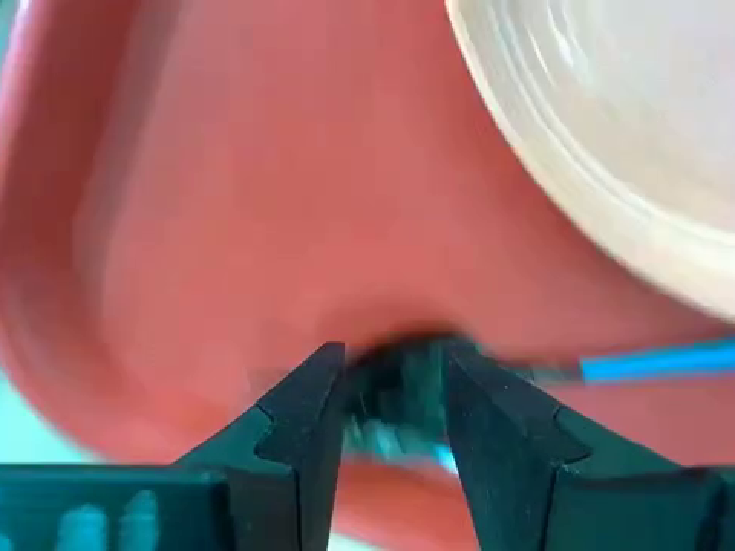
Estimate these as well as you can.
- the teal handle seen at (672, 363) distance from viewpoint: 17.2 cm
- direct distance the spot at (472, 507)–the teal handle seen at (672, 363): 12.0 cm
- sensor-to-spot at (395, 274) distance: 16.6 cm
